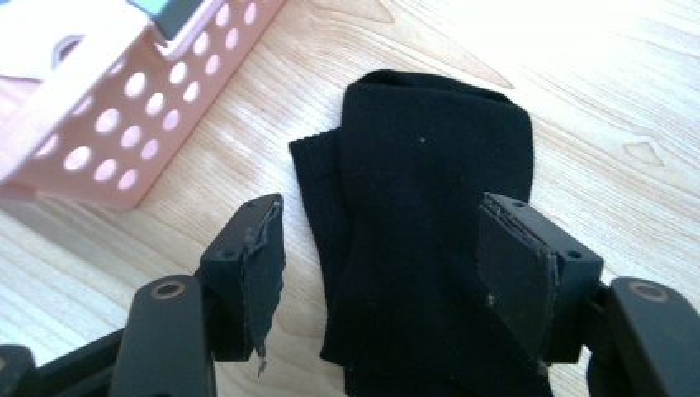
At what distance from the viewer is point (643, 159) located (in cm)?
18.3

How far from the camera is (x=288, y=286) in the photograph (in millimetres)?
163

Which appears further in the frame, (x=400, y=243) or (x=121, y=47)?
(x=400, y=243)

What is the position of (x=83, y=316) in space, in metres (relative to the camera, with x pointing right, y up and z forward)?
(-0.117, -0.052, 0.157)

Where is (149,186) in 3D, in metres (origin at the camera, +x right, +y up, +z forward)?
(-0.092, 0.006, 0.164)

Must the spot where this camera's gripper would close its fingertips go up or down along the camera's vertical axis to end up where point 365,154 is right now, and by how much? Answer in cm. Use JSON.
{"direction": "up", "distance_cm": 2.5}

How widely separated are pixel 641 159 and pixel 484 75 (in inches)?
3.57

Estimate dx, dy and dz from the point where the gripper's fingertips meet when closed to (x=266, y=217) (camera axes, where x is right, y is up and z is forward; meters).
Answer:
(-0.029, 0.002, -0.024)

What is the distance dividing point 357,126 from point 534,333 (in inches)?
4.09

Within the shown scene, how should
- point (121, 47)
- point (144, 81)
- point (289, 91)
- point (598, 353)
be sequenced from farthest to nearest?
point (289, 91) → point (144, 81) → point (121, 47) → point (598, 353)

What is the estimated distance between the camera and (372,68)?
0.18 meters

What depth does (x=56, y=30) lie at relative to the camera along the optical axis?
173 millimetres

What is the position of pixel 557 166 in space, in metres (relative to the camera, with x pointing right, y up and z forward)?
(0.105, 0.016, 0.180)

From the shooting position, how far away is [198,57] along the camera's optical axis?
144mm

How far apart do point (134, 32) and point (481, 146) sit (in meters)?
0.13

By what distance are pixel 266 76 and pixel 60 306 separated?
14.1 centimetres

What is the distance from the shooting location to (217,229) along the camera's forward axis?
16.6 cm

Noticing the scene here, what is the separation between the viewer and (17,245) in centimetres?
16.1

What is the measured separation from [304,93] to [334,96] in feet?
0.05

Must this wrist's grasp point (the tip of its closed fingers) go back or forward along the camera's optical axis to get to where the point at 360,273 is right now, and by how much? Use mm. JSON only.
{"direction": "forward", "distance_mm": 29}

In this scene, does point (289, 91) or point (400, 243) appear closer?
point (400, 243)

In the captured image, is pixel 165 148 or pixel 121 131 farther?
pixel 165 148

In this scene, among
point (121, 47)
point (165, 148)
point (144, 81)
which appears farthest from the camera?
point (165, 148)

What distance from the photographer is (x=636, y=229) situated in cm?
17.6

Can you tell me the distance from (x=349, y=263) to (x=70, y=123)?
106 mm

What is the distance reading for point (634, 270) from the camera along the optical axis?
0.564 feet

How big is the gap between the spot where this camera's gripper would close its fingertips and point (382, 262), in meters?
0.04
